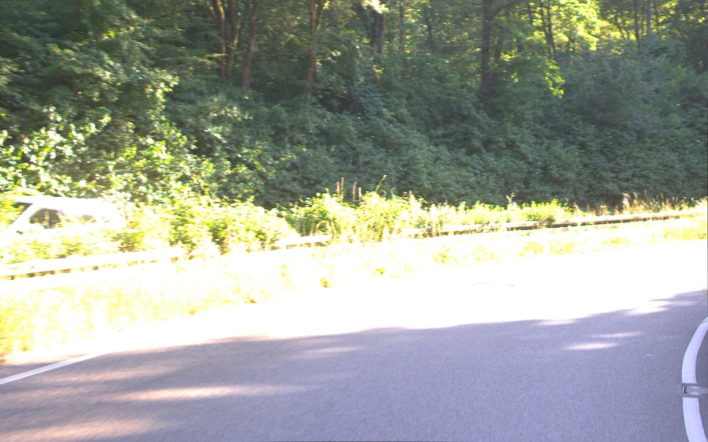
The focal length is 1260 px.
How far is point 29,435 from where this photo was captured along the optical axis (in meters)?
7.69

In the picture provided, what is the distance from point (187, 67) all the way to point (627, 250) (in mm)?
15637

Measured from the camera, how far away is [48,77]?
107 ft

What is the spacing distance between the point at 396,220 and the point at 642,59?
3450 cm

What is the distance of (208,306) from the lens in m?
15.0

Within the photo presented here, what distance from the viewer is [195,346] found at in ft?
39.8

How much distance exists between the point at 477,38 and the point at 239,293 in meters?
45.5

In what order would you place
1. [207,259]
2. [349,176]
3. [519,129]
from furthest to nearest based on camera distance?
1. [519,129]
2. [349,176]
3. [207,259]

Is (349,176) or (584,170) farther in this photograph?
(584,170)

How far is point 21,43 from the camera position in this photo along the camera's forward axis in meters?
33.2

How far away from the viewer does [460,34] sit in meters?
61.5

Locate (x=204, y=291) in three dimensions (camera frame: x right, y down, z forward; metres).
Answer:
(-1.76, 0.90, 15.17)

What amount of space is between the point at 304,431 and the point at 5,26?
27.1m

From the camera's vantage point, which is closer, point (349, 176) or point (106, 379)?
point (106, 379)

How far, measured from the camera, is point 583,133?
5332 centimetres

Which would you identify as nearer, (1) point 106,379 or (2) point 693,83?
(1) point 106,379

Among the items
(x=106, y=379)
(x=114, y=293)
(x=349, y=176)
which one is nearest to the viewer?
(x=106, y=379)

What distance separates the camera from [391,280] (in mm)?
20536

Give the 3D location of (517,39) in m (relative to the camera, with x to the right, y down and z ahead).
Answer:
(6.45, -6.83, 49.14)

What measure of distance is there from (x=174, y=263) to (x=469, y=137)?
3417 cm

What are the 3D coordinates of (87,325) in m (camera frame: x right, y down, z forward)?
(-2.63, 1.08, 12.55)

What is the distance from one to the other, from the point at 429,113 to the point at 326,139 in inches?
277

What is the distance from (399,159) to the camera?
42412 mm
